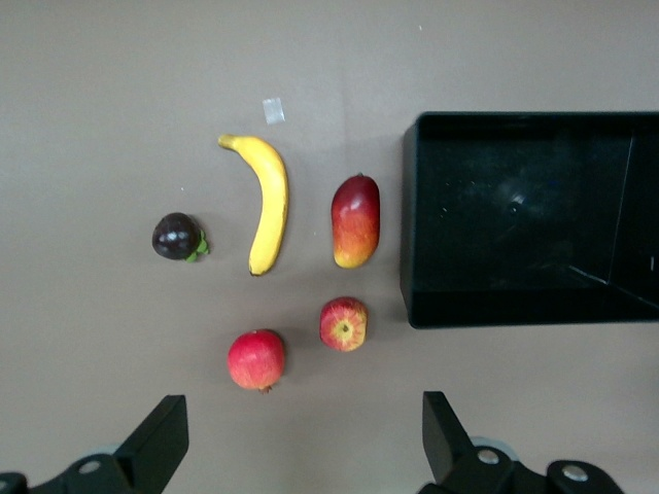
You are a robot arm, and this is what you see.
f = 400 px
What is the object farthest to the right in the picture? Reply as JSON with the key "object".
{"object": "black bin"}
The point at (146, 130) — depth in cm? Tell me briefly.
52.7 centimetres.
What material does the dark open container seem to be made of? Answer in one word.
plastic
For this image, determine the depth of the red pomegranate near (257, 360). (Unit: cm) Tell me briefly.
Approximately 51.6 centimetres.
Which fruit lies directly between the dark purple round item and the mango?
the banana
